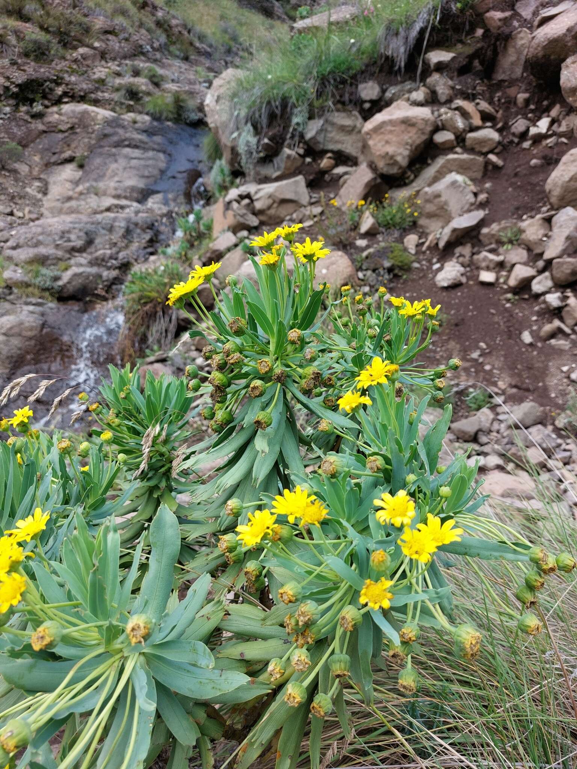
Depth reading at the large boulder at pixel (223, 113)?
~4.11m
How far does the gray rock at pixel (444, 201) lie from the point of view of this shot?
~2.98m
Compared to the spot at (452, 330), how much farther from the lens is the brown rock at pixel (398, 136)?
~0.48m
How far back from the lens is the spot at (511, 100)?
~3.06m
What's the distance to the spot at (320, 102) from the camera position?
~3.62m
